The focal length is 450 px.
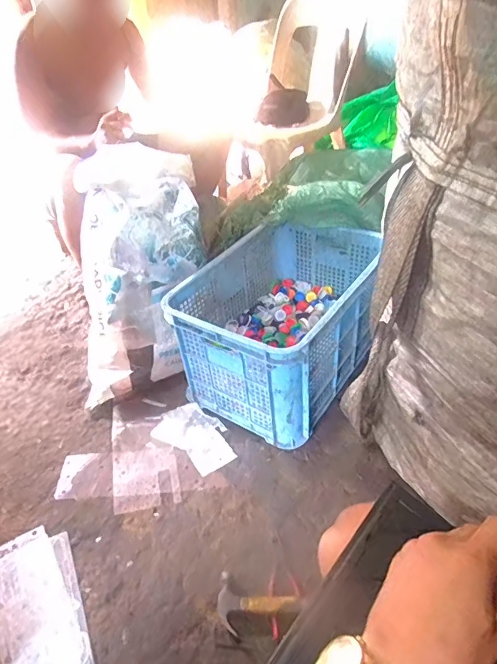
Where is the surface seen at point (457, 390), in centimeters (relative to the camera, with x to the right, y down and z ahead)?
(30.6, 8.5, 66.3)

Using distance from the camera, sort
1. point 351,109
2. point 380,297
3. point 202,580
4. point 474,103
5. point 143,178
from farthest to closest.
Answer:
1. point 351,109
2. point 143,178
3. point 202,580
4. point 380,297
5. point 474,103

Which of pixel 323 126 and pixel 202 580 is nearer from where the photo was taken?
pixel 202 580

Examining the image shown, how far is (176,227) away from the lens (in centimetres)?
117.0

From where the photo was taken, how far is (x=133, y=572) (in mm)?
851

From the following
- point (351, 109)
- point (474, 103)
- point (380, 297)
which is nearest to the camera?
point (474, 103)

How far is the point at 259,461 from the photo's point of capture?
3.331ft

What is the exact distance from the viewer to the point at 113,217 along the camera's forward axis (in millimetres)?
1096

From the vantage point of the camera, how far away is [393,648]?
0.902ft

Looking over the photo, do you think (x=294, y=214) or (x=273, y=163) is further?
(x=273, y=163)

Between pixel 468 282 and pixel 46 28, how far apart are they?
127.3cm

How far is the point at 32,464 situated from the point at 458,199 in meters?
1.012

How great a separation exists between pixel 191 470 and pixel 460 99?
0.851 meters

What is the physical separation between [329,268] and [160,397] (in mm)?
592

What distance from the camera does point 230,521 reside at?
925 millimetres

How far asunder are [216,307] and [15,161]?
46.99 inches

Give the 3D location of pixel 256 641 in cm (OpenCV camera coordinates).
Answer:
(1.3, 50.5, 74.2)

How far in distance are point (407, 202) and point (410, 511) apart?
437mm

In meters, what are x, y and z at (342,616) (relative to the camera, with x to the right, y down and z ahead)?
(0.072, 0.216, 0.345)

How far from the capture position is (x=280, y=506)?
94.2 cm

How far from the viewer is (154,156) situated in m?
1.127

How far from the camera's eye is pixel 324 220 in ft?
3.932

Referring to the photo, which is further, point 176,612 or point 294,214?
point 294,214
